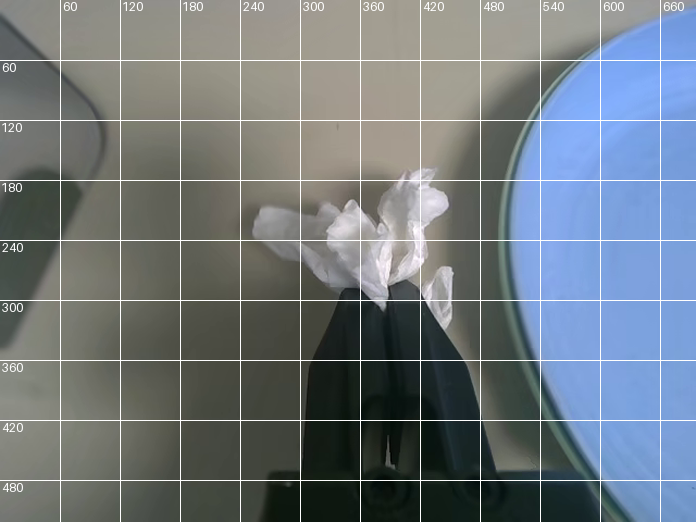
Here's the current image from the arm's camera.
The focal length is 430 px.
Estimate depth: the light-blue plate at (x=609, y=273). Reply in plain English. 13.6cm or so.
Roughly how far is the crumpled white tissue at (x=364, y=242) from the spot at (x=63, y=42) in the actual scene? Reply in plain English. Straight line: 16.4cm.
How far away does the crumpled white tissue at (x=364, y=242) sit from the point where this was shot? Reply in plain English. About 11.3cm.
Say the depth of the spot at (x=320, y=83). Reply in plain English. It's roughly 17.1cm from the lens.
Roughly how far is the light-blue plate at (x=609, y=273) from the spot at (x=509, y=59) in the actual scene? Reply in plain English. roughly 9.6cm
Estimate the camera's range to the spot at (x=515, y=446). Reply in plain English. 12.9cm.
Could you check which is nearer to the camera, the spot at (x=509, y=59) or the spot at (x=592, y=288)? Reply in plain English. The spot at (x=592, y=288) is closest.
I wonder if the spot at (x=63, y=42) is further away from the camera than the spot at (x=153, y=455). yep
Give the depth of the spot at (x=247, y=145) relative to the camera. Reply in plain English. Roughly 16.3cm from the viewpoint.
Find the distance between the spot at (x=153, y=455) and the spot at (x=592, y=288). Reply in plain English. Roughly 14.6cm in a straight line.
